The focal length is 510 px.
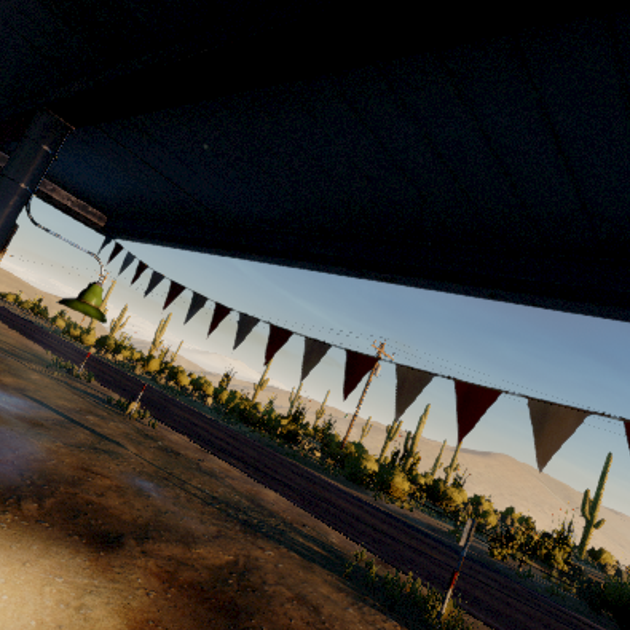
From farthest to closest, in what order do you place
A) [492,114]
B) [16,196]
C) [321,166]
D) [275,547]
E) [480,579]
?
[480,579], [275,547], [16,196], [321,166], [492,114]

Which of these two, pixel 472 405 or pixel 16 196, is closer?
pixel 472 405

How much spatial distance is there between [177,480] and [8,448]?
379 centimetres

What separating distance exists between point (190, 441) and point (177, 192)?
43.9 ft

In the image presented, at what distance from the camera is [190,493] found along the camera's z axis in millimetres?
10810

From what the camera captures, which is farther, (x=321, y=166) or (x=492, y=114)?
(x=321, y=166)

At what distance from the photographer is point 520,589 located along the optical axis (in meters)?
16.6

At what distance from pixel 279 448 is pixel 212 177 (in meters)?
26.4

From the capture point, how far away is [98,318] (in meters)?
4.72

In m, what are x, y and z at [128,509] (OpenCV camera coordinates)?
(-3.06, 3.14, 8.32)

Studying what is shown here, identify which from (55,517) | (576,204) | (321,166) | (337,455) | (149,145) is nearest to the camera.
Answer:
(576,204)

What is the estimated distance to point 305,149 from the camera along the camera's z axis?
3.48m

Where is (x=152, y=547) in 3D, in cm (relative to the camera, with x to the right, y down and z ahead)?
(-227, 320, 710)

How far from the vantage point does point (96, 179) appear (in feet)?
21.2

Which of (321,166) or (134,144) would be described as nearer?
(321,166)

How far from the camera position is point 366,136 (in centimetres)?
304

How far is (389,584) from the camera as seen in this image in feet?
32.7

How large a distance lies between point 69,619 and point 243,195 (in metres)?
4.30

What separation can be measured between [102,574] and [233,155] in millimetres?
4888

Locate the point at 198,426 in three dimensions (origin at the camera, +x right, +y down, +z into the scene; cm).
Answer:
(-525, 490, 2274)

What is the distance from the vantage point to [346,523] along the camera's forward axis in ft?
47.5

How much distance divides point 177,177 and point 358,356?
2648 millimetres

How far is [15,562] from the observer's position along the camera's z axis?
17.5ft
